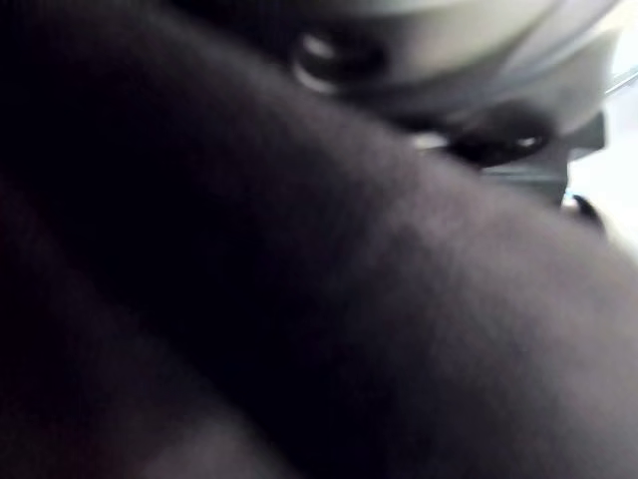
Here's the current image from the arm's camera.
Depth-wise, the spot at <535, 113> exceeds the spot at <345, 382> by 5.6 centimetres.
